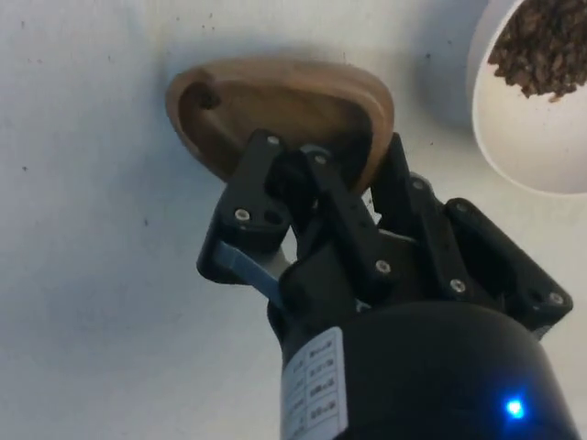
Depth comparison of the cup at pixel (x=267, y=106) and the point at (x=564, y=278): the farther is the point at (x=564, y=278).
The nearer to the camera, of the point at (x=204, y=410) and the beans at pixel (x=548, y=41), is the beans at pixel (x=548, y=41).
The estimated depth of the bowl at pixel (x=523, y=137) from the camera is 27.2 cm.
The scene depth at the point at (x=342, y=31) is 25.7 cm.
Seen from the camera, the point at (x=477, y=37) lies at a depth of 22.7 cm.
The scene depth at the point at (x=180, y=196) is 30.9 cm.
The point at (x=1, y=142) sits 28.2 cm from the camera.
The distance from the camera to the point at (x=154, y=163) is 29.5 cm.
